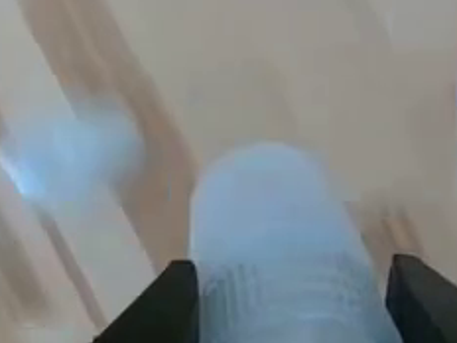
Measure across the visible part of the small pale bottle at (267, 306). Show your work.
True span ≈ 2.5 cm
Endpoints: (202, 309), (383, 301)
Span in the image = √((383 − 202)² + (309 − 301)²) = 181 px
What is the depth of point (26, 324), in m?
0.33
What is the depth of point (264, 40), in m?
0.26
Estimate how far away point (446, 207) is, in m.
0.25
